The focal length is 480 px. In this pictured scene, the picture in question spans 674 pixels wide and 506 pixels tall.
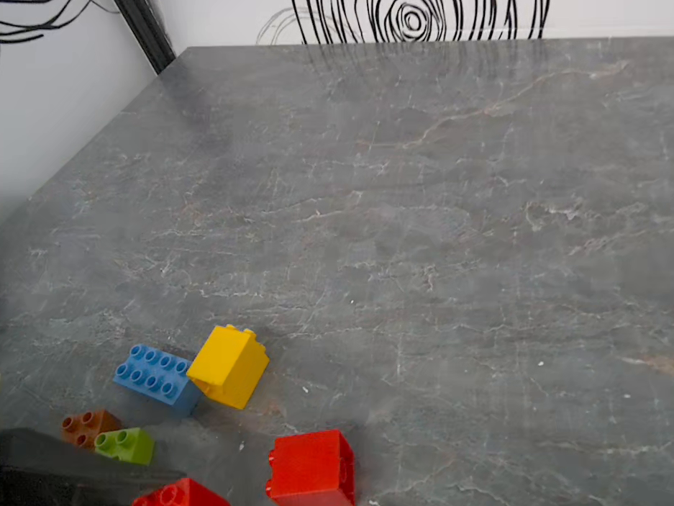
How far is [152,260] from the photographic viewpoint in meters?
0.467

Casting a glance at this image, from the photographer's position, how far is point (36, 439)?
0.215m

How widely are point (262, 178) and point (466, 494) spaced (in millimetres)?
349

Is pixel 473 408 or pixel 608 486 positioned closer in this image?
pixel 608 486

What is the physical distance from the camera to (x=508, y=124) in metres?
0.433

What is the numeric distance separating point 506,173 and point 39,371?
16.49 inches

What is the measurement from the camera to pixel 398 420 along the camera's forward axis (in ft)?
0.930

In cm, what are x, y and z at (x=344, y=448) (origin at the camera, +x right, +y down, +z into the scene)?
(0.4, 10.2, 25.9)

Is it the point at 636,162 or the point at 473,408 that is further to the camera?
the point at 636,162

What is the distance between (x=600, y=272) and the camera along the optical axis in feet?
1.007

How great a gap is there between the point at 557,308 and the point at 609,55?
0.903ft

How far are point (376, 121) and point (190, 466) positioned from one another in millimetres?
346

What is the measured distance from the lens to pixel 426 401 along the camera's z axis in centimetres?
28.6

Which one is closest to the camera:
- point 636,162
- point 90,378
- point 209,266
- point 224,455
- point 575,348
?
point 575,348

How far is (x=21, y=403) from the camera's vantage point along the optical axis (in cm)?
39.5

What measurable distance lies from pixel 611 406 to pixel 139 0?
2.634 ft

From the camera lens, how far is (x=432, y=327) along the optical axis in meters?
0.320

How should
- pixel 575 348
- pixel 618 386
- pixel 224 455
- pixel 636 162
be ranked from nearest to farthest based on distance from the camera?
pixel 618 386, pixel 575 348, pixel 224 455, pixel 636 162

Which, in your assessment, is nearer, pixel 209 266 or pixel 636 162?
pixel 636 162

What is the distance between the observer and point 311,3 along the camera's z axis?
642 millimetres

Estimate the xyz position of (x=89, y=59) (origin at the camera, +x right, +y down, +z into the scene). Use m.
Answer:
(-0.353, -0.253, 0.742)

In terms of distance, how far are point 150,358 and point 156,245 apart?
0.514 feet

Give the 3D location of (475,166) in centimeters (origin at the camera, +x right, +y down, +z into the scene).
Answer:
(11.8, -6.6, 41.1)
